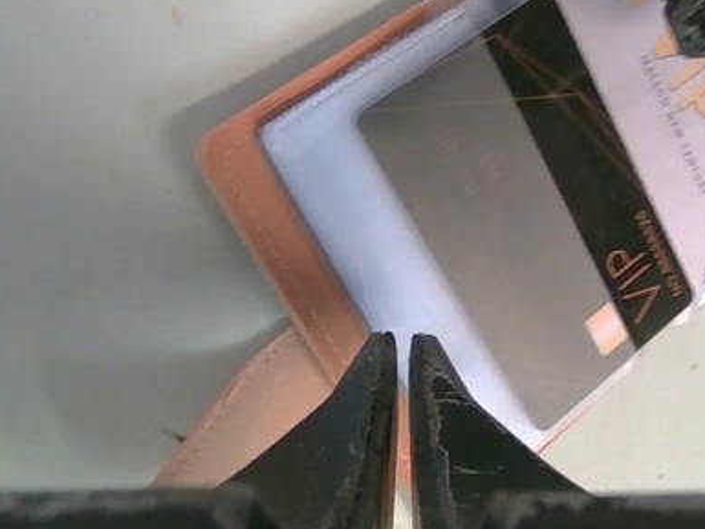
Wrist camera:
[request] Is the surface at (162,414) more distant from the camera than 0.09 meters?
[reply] yes
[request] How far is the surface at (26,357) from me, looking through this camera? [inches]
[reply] 5.6 inches
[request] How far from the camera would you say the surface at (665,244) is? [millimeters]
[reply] 184 millimeters
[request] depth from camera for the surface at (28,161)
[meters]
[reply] 0.140 meters
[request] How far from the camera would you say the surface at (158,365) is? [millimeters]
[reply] 151 millimeters
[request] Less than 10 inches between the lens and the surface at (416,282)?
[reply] yes
